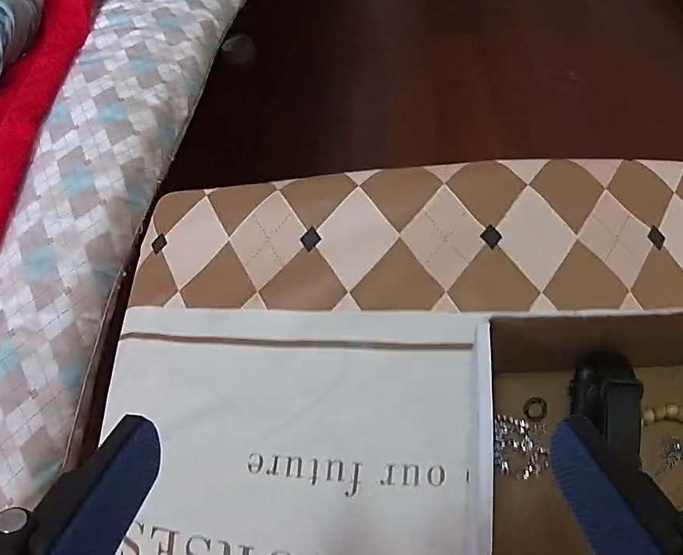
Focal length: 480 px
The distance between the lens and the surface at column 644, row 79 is 971 mm.
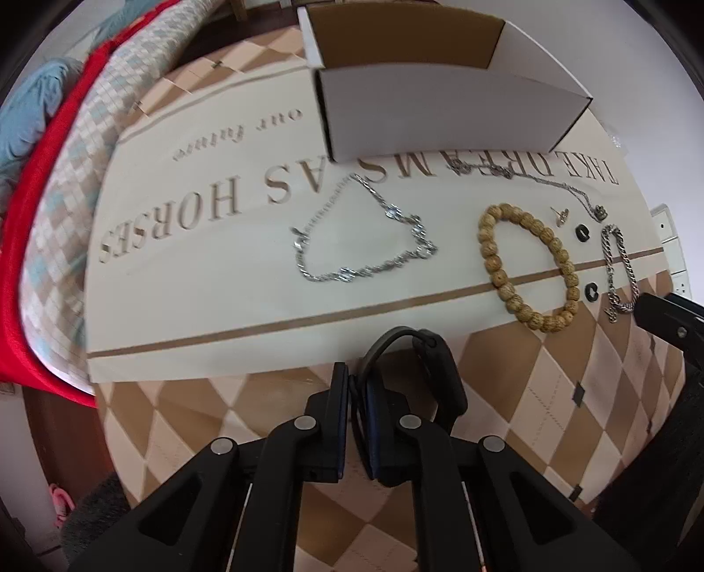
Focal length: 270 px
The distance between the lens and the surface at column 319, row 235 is 146 mm.
